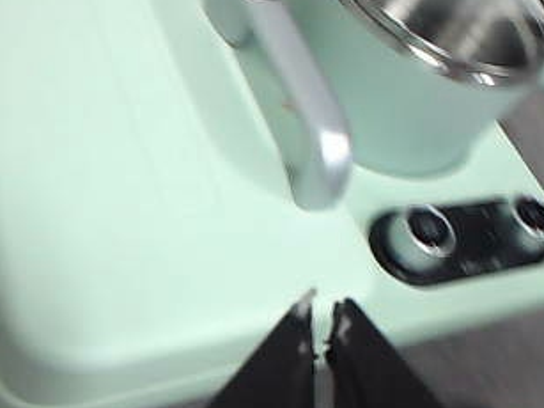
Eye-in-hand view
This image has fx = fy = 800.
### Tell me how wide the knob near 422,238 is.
Around 3.6cm, I'd say.

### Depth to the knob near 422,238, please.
I'd say 41.6cm.

